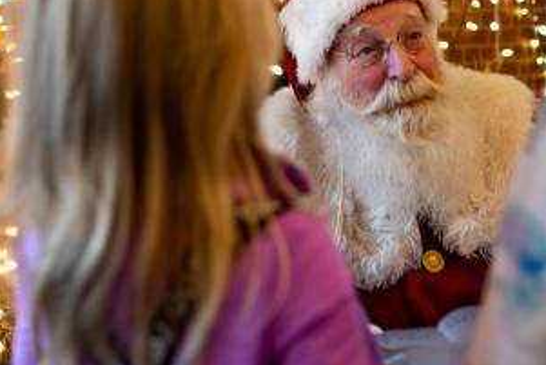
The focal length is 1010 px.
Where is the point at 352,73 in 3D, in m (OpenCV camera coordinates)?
(0.18, -0.24, 2.26)

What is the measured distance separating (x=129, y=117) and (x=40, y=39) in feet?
0.34

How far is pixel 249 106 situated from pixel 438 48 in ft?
5.03

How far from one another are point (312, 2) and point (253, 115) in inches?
58.5

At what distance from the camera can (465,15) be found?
178 inches

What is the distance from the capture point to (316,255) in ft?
2.86

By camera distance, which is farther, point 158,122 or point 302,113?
point 302,113

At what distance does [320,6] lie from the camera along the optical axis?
2306mm

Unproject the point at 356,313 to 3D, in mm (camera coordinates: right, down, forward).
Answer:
(74, 115, 898)

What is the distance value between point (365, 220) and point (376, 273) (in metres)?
0.14

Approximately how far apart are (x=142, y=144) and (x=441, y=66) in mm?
1600

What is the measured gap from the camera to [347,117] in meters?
2.26

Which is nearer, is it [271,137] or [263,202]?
[263,202]

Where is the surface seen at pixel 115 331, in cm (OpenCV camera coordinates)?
(-14, 13, 90)

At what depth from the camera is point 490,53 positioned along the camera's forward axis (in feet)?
15.3

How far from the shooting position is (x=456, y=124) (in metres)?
2.25

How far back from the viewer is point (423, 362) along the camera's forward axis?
1.69m

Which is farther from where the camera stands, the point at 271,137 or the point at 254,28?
the point at 271,137

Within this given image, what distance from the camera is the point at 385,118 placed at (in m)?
2.23

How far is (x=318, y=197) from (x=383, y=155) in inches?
6.7

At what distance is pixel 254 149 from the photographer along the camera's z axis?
2.99ft
